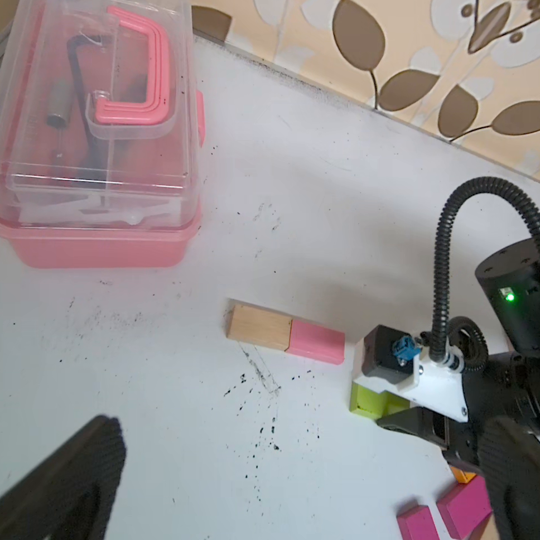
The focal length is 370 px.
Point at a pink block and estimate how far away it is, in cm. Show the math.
Position in the image: (315, 341)
Endpoints: (290, 335), (343, 348)
Size in pixels = sqrt((343 - 290)^2 + (348 - 335)^2) = 55 px
Real size ≈ 5.7 cm
Depth = focal length * real size / size in pixels = 370 * 5.7 / 55 = 38.3 cm
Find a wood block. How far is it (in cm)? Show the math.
Position in the image: (259, 327)
Endpoints: (231, 320), (290, 333)
Size in pixels = sqrt((290 - 231)^2 + (333 - 320)^2) = 60 px
Real size ≈ 5.8 cm
Depth = focal length * real size / size in pixels = 370 * 5.8 / 60 = 35.8 cm
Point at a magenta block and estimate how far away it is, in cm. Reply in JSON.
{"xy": [464, 506], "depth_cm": 35.1}
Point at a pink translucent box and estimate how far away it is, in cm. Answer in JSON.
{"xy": [96, 120], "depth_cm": 28.1}
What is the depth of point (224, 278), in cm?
38.7
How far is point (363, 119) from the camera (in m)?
0.61
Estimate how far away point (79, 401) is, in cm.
29.3
